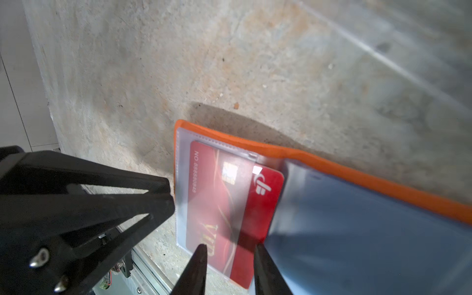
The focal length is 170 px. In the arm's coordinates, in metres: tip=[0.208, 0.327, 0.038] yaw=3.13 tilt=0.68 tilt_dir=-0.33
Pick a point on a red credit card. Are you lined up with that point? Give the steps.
Red credit card: at (235, 188)
Going straight down, the gripper lands at: (239, 238)
Offset right in the image ≈ -0.003 m
Offset up in the image ≈ 0.032 m
Image right, in the arm's axes = (cos(yaw), sin(yaw)) = (cos(3.13), sin(3.13)) = (-1.000, 0.012)
Image up, in the arm's axes = (-sin(yaw), cos(yaw)) = (-0.012, -1.000)
Move = offset right × image right + offset up × image up = -0.003 × (-1.000, 0.012) + 0.032 × (-0.012, -1.000) = (0.003, -0.032) m
New position = tip + move = (0.208, 0.327) + (0.003, -0.032) = (0.211, 0.295) m
Distance to move = √(0.003² + (-0.032)²) = 0.032 m
Lined up (within 0.02 m)? 0.032 ≥ 0.02, so no
